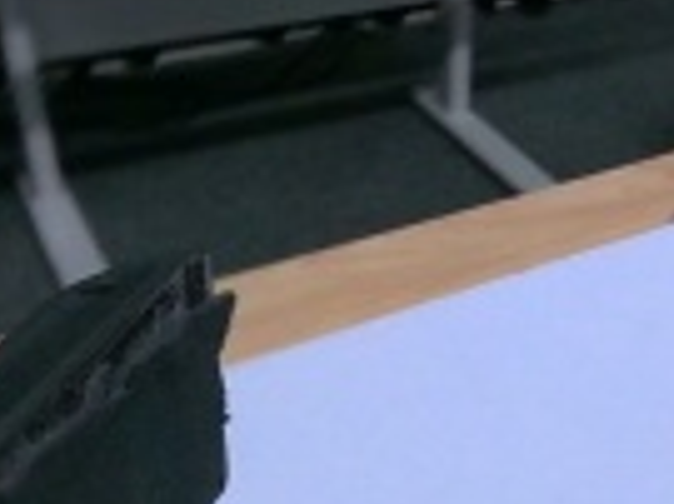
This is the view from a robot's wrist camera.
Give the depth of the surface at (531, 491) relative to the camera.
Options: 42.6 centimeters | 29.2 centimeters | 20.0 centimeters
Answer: 42.6 centimeters
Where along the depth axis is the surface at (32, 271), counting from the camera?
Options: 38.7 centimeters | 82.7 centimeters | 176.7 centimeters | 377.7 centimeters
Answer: 176.7 centimeters
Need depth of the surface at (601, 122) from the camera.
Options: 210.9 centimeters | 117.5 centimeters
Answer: 210.9 centimeters
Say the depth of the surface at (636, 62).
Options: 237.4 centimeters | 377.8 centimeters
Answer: 237.4 centimeters
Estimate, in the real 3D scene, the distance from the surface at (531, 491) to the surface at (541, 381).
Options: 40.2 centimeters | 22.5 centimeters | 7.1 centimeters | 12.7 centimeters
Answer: 7.1 centimeters
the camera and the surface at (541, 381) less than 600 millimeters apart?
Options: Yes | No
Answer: Yes
